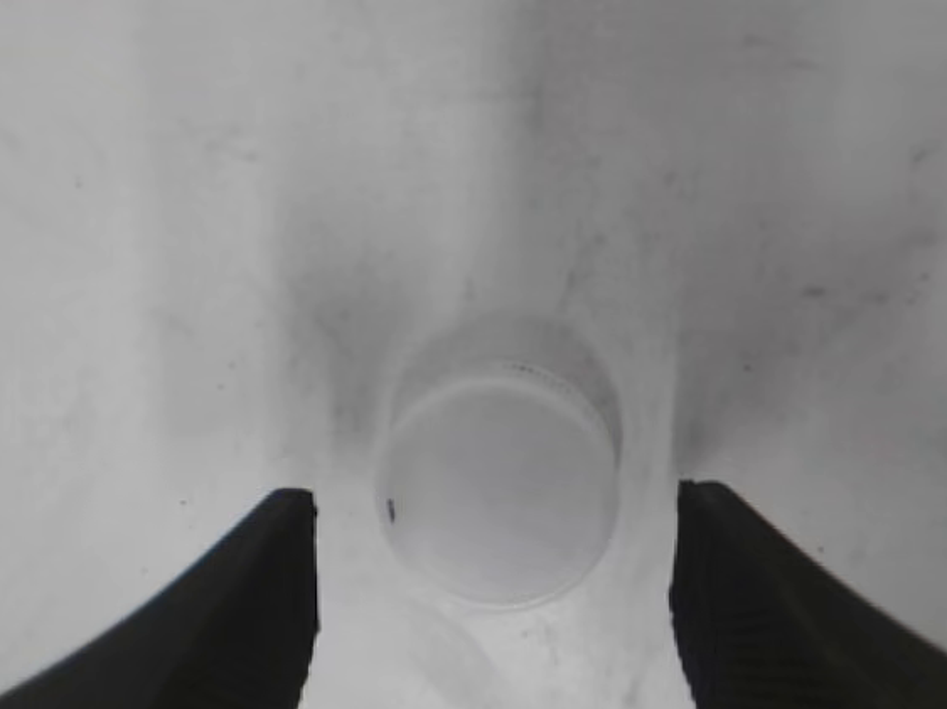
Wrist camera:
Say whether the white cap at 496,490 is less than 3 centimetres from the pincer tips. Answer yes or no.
yes

